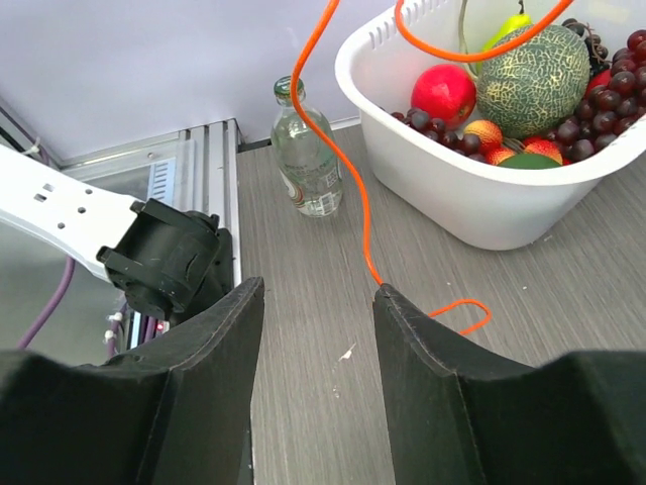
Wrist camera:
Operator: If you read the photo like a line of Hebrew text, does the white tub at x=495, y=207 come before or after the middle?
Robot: before
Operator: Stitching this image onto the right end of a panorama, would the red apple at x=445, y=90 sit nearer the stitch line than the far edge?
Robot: no
